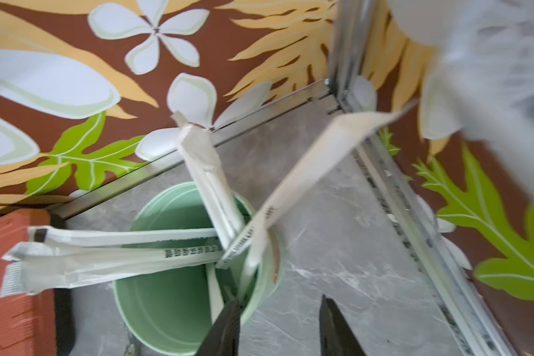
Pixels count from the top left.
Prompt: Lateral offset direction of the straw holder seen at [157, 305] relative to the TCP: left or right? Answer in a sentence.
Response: Relative to the end effector, the straw holder seen at [157, 305] falls on the left.

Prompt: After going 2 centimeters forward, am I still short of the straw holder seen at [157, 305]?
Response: Yes.

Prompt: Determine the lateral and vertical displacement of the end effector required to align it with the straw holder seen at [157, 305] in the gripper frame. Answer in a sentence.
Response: The in-plane displacement from the gripper axis to the straw holder seen at [157, 305] amounts to 9.0 centimeters to the left and 7.2 centimeters down.

